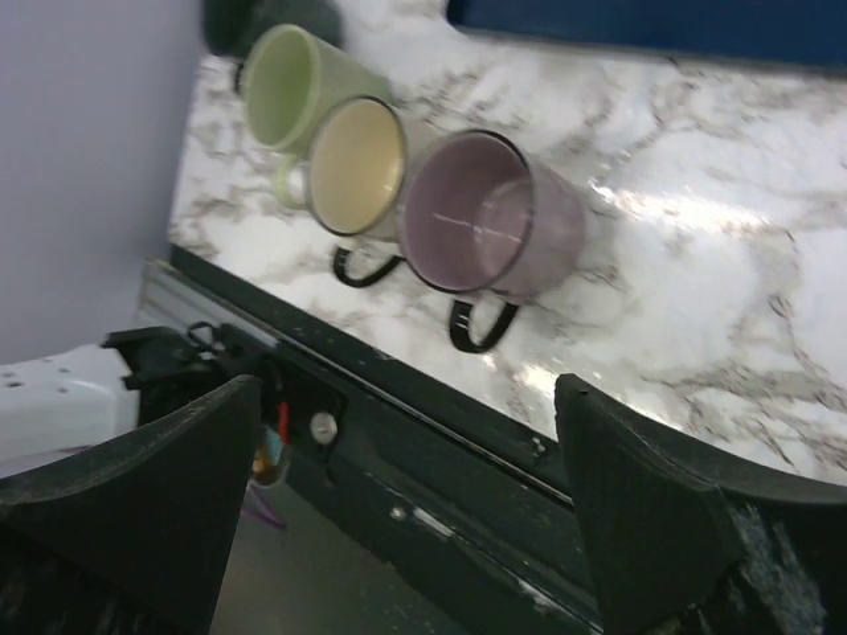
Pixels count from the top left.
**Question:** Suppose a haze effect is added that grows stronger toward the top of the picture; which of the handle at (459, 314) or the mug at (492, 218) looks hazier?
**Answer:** the mug

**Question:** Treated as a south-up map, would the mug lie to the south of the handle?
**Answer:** yes

